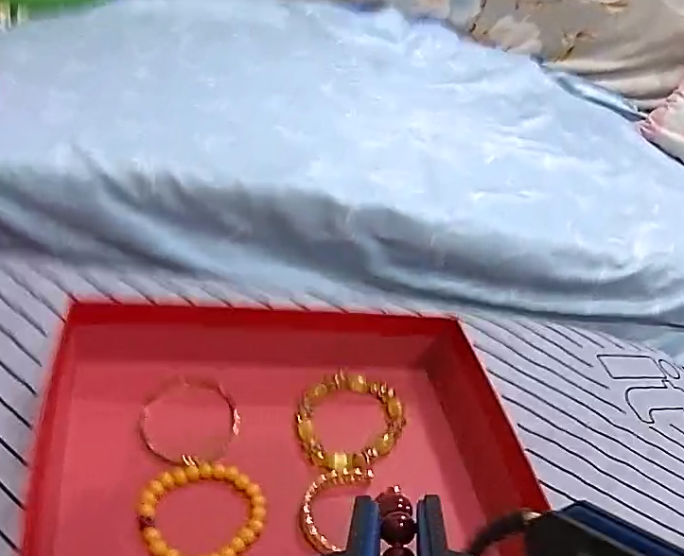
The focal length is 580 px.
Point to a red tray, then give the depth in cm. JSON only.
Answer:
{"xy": [245, 324], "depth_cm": 33.7}

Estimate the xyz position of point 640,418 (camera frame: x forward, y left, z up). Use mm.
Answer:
(397, -229, -104)

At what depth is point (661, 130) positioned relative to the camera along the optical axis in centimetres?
105.6

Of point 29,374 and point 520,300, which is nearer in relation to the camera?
point 29,374

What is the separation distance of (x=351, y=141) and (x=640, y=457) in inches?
16.24

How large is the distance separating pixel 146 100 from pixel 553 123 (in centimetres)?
65.4

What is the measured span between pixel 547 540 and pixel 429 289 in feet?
1.33

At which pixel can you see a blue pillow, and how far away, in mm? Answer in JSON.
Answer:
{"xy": [359, 154], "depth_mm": 577}

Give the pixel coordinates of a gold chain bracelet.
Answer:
(323,513)

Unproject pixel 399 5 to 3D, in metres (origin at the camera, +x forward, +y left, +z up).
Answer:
(1.142, -0.109, 0.586)

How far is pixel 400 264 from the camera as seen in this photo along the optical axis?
524mm

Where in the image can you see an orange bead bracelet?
(202,518)

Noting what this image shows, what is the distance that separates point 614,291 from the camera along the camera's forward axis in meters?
0.56

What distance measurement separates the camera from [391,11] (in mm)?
1124

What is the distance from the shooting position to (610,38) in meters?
1.13

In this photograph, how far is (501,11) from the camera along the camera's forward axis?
3.737ft

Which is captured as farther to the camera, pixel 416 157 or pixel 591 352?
pixel 416 157

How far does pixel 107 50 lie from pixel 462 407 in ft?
2.14

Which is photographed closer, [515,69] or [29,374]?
[29,374]

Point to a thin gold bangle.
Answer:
(190, 419)

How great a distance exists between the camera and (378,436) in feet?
1.07

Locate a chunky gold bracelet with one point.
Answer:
(351, 424)

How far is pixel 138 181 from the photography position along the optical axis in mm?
462
